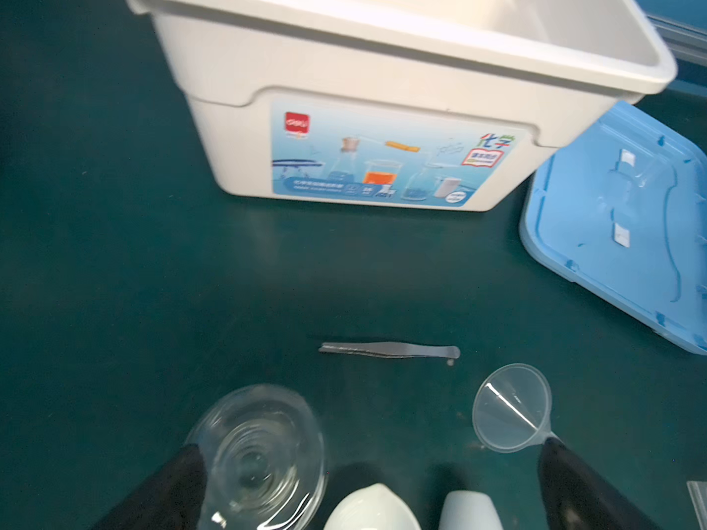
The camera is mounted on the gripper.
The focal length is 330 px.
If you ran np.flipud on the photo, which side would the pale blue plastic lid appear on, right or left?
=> right
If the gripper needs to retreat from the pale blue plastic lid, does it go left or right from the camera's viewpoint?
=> left
